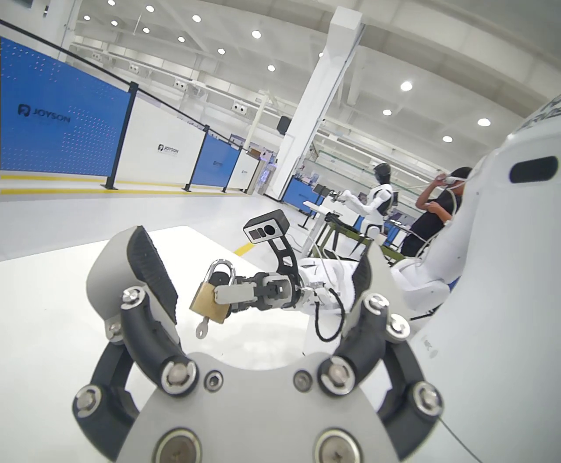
(1) Going by depth from the camera, is pixel 79,69 the nearer one relative to pixel 450,421? Reply YES or NO.
Solution: NO
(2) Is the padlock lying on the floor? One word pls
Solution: No
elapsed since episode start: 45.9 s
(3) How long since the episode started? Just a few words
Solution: 45.9 s
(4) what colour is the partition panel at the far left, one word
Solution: Blue
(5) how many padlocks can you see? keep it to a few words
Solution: One padlock
(6) How far does the brass lock @ 209,299 lie from the point of view of this shot? Tell me briefly.
Solution: Looks like 0.24 m.
